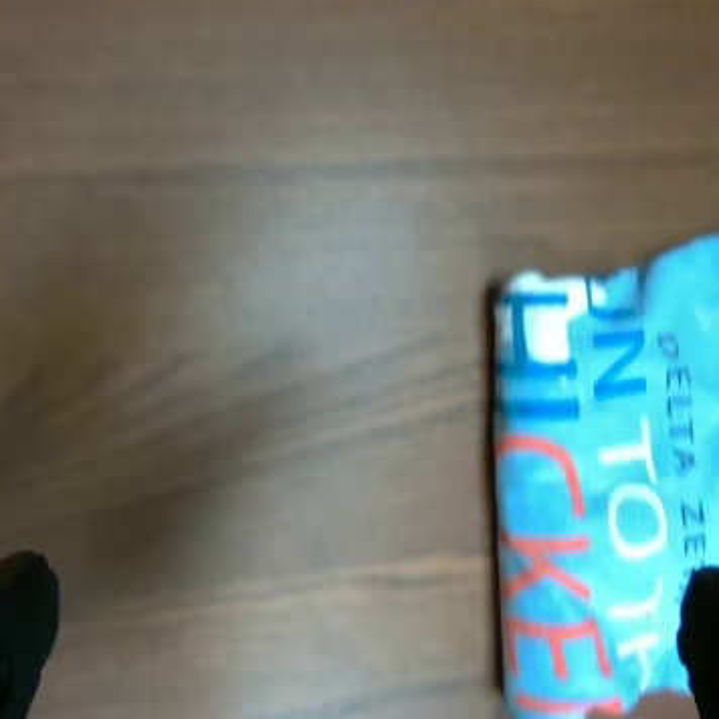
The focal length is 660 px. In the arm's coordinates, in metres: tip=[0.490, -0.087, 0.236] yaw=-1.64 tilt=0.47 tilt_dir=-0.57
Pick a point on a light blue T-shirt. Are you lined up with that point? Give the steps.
Light blue T-shirt: at (679, 463)
Spot straight below the gripper: (256, 401)
Offset right in the image ~ 0.220 m
Offset up in the image ~ -0.032 m
Image right, in the arm's axes = (cos(yaw), sin(yaw)) = (cos(-1.64), sin(-1.64)) = (-0.069, -0.998)
Image up, in the arm's axes = (-sin(yaw), cos(yaw)) = (0.998, -0.069)
Move = offset right * image right + offset up * image up = 0.220 * (-0.069, -0.998) + (-0.032) * (0.998, -0.069) = (-0.047, -0.217) m
Target = tip + move = (0.490, -0.087) + (-0.047, -0.217) = (0.443, -0.304) m
Distance to move = sqrt((-0.047)**2 + (-0.217)**2) = 0.222 m
Lined up (within 0.02 m)? 0.222 >= 0.02, so no
